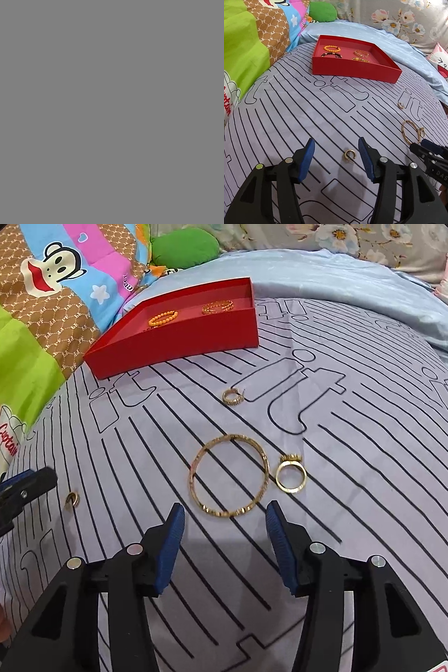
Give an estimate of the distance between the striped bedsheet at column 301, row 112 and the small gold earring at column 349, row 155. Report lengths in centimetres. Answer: 10.7 cm.
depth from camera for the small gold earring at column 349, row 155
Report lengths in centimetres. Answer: 14.5 cm.
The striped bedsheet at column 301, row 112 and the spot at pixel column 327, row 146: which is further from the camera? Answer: The striped bedsheet at column 301, row 112.
